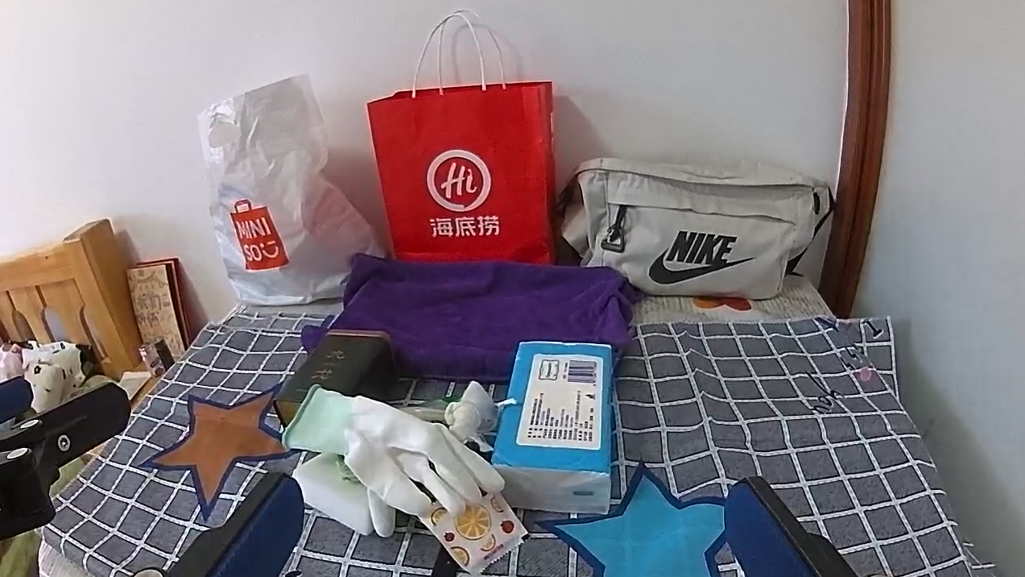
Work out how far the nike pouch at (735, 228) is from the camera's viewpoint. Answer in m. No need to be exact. 0.60 m
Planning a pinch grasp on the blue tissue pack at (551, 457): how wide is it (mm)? 90 mm
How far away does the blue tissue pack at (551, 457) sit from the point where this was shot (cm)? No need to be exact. 36 cm
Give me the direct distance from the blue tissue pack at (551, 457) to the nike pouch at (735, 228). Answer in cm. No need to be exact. 43 cm
